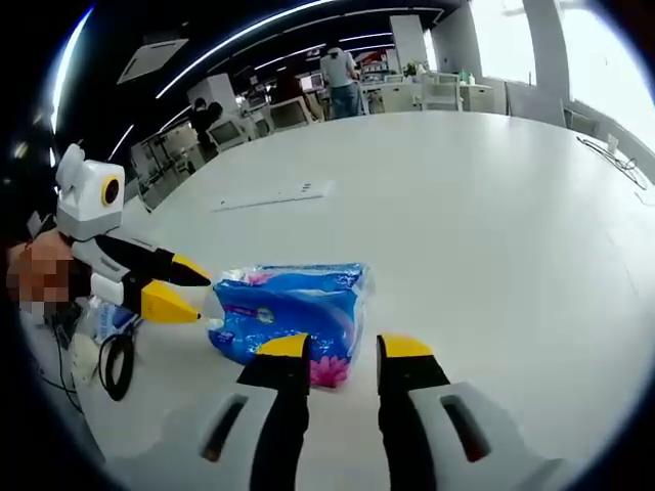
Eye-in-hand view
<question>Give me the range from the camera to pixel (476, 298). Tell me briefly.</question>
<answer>About 148mm from the camera.</answer>
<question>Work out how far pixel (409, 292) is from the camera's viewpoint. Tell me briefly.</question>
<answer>171mm or so.</answer>
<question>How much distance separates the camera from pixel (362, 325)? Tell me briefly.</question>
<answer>Maybe 155mm.</answer>
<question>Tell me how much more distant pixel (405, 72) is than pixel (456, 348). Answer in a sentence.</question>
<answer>I'd say 2336mm.</answer>
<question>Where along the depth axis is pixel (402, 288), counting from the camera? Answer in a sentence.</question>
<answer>I'd say 175mm.</answer>
